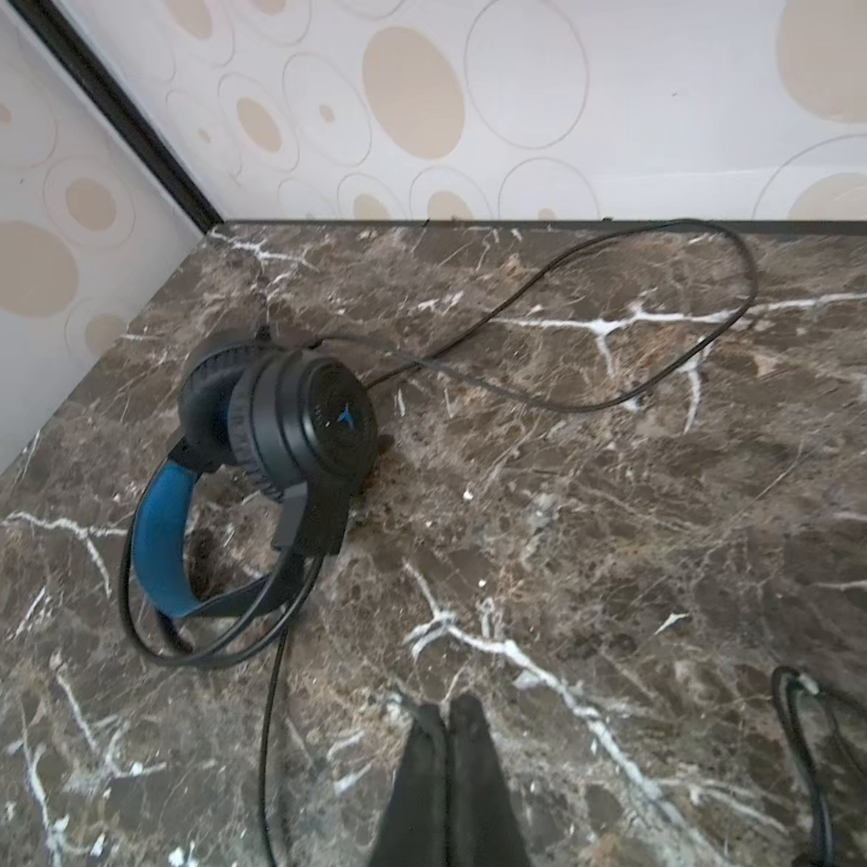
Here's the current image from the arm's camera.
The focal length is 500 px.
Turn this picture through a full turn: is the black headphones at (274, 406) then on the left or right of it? left
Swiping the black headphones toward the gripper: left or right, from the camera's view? right
